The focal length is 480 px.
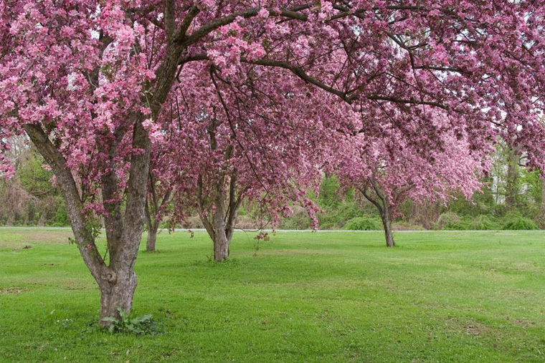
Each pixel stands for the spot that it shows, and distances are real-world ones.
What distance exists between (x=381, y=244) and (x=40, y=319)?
60.5 ft

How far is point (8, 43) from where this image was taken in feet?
21.2

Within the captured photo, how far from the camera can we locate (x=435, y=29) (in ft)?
18.4

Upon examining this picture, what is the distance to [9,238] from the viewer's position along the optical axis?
25.8m

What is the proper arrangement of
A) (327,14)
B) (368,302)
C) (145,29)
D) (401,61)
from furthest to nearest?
(368,302)
(145,29)
(401,61)
(327,14)

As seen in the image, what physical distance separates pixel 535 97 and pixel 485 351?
375 cm

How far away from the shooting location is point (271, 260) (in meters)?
17.7

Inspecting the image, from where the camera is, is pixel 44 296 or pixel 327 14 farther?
pixel 44 296

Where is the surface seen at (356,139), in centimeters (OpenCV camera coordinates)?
(218, -110, 1246)

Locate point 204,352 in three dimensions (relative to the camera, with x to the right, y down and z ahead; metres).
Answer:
(-0.99, 2.47, 6.94)

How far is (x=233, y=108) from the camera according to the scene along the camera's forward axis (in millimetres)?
10867

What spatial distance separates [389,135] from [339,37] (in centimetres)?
236

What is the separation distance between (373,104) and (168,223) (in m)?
5.57

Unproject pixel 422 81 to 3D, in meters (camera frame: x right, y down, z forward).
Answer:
(2.27, -1.52, 7.26)

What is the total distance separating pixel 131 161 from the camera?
739cm

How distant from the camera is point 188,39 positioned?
6734 millimetres

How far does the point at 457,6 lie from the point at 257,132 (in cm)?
549

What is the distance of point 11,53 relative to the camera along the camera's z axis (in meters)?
6.58

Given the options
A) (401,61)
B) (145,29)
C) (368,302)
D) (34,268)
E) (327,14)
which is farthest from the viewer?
(34,268)

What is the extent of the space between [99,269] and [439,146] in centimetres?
559

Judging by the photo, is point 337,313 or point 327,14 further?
point 337,313

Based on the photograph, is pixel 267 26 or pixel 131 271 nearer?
pixel 267 26

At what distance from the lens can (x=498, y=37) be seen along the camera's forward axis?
201 inches
